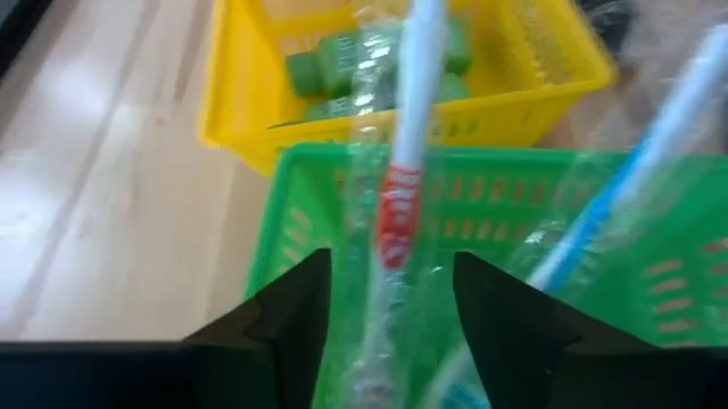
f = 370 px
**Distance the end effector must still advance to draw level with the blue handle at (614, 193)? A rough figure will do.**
0.01 m

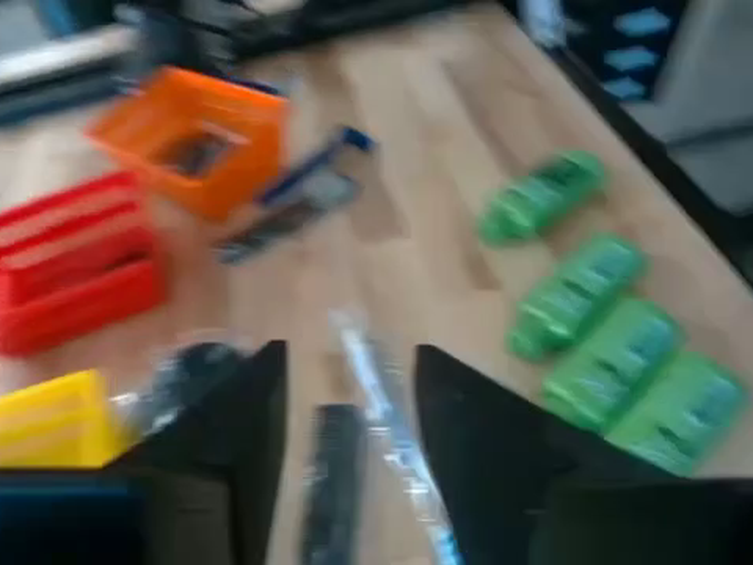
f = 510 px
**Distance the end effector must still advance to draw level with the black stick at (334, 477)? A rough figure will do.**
0.15 m

